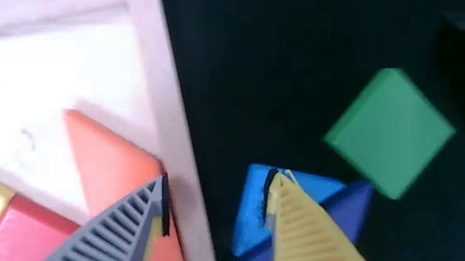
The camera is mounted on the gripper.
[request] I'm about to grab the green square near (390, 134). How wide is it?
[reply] 3.5 cm
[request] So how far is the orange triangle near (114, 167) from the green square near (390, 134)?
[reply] 9.7 cm
